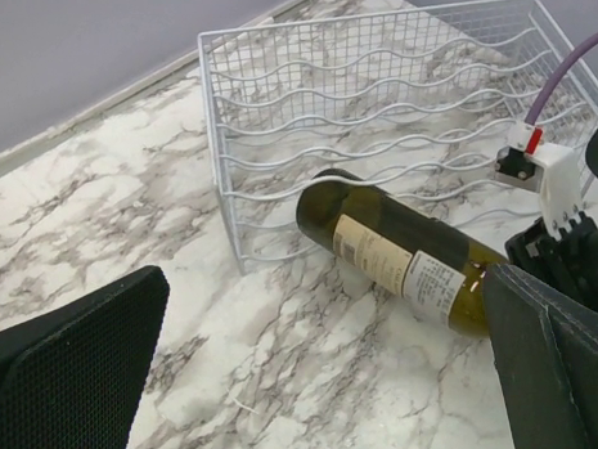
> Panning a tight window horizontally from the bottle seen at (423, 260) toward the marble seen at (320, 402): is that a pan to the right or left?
left
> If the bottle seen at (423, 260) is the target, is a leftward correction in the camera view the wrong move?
yes
